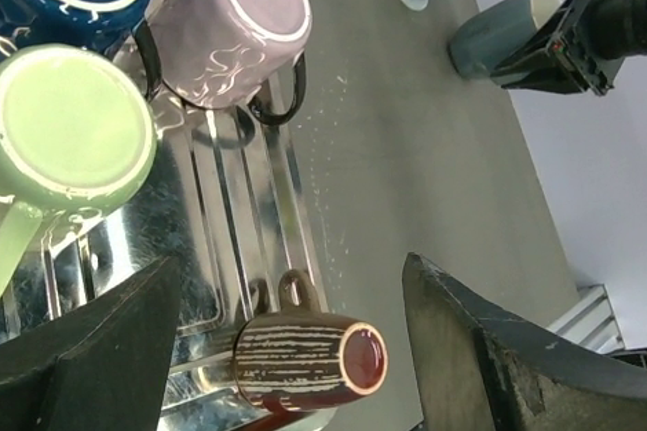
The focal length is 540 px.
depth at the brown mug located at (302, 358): 31.9 centimeters.
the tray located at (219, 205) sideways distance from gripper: 5.1 centimeters left.
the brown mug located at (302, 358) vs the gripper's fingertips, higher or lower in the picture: Lower.
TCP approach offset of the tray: 16.4 centimeters.
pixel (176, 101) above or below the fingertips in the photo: Above.
